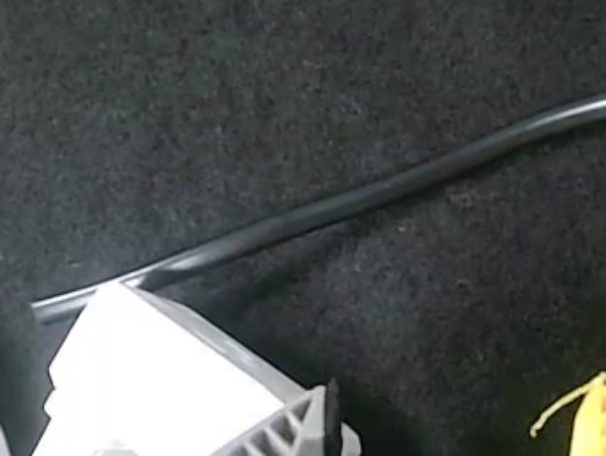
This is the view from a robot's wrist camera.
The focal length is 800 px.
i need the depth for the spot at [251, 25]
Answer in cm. It's roughly 18 cm from the lens.
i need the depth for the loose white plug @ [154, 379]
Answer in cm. It's roughly 14 cm from the lens.
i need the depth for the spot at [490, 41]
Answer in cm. It's roughly 15 cm from the lens.
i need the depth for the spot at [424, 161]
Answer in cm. It's roughly 15 cm from the lens.
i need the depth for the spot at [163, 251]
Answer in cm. It's roughly 17 cm from the lens.
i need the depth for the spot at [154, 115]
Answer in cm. It's roughly 18 cm from the lens.
